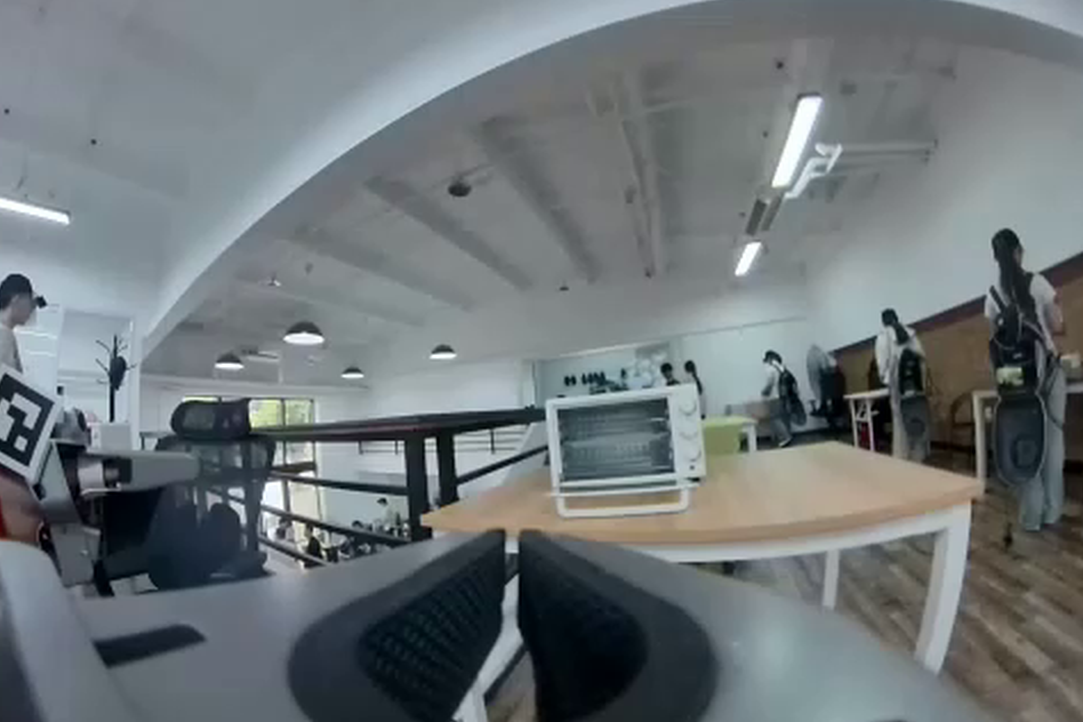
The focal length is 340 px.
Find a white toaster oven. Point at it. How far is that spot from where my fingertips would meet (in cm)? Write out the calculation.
Where the fingertips would meet: at (498, 521), depth ≈ 10.7 cm
White toaster oven: at (629, 442), depth ≈ 93.5 cm
Ahead = object depth − fingertip depth = 93.5 − 10.7 = 82.8 cm
Right of the fingertips ≈ 32.0 cm
Down from the fingertips ≈ 18.1 cm
Straight-line distance = √(ahead² + right² + down²) = √(82.8² + 32.0² + 18.1²) = 90.6 cm
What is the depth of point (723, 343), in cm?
554.8
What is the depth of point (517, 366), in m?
6.391
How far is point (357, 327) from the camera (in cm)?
653.2
